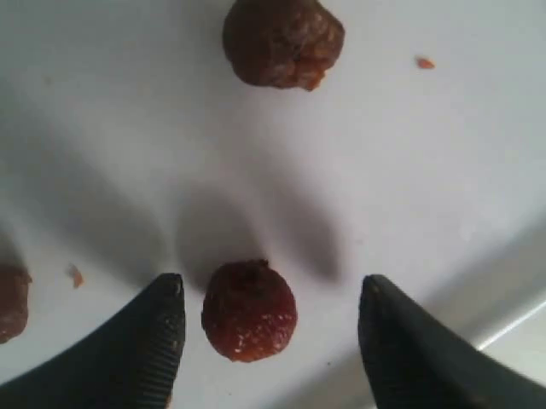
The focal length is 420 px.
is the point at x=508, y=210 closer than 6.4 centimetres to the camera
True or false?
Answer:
False.
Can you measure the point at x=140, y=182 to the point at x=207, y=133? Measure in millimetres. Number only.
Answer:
25
